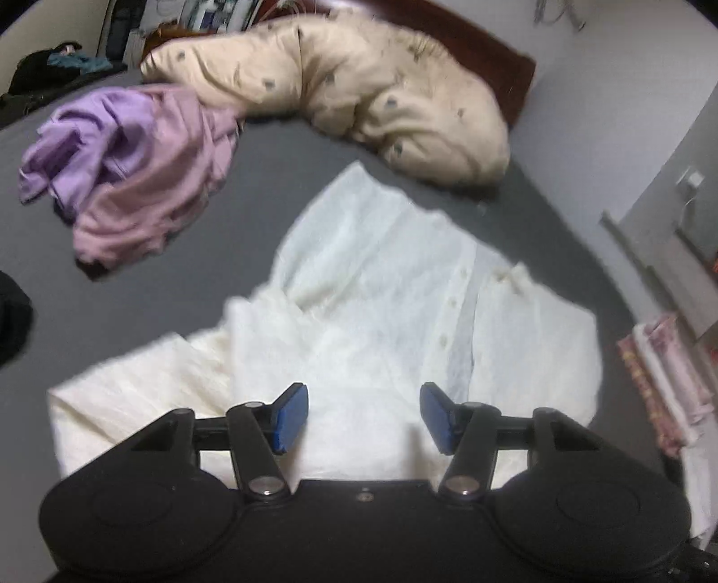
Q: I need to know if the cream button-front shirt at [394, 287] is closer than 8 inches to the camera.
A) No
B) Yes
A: A
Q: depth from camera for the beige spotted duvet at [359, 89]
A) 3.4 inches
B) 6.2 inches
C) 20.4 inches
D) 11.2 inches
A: C
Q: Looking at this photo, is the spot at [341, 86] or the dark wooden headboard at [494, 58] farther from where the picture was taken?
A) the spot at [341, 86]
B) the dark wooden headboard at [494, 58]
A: B
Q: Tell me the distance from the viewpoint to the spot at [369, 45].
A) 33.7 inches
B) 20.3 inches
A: B
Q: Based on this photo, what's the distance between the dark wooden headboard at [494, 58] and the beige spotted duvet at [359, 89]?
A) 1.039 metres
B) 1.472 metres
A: B
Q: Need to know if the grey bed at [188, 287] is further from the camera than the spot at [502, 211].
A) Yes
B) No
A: B
